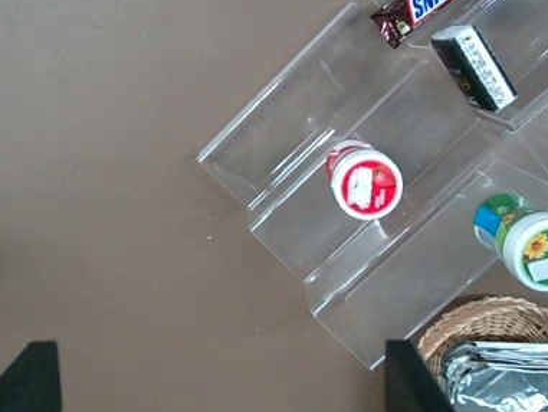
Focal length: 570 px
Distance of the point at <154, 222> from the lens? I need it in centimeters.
Roughly 61.5 centimeters from the viewpoint.

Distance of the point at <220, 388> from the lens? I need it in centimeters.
Roughly 66.8 centimeters from the viewpoint.

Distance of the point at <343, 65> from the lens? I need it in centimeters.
Roughly 57.5 centimeters from the viewpoint.

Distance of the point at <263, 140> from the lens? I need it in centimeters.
Roughly 59.4 centimeters from the viewpoint.

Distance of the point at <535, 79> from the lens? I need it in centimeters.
Roughly 57.2 centimeters from the viewpoint.

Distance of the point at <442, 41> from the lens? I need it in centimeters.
Roughly 43.7 centimeters from the viewpoint.

